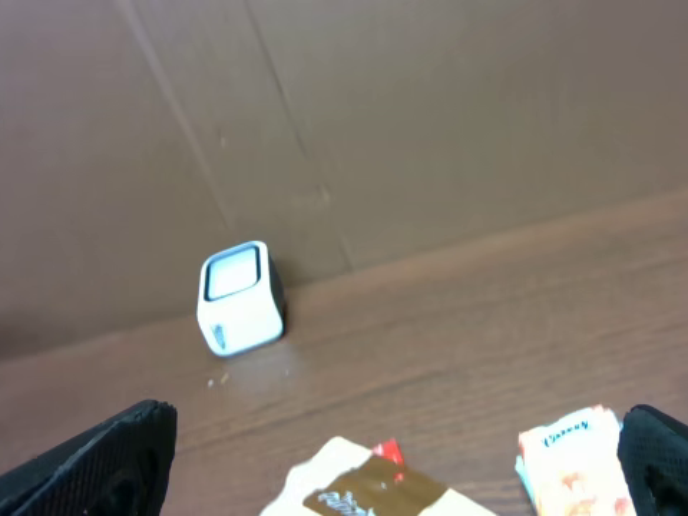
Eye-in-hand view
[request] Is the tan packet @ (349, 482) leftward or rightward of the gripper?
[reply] left
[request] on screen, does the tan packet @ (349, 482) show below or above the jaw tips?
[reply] below
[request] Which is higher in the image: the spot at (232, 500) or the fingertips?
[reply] the fingertips
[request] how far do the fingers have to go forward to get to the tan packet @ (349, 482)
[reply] ~5.6 in
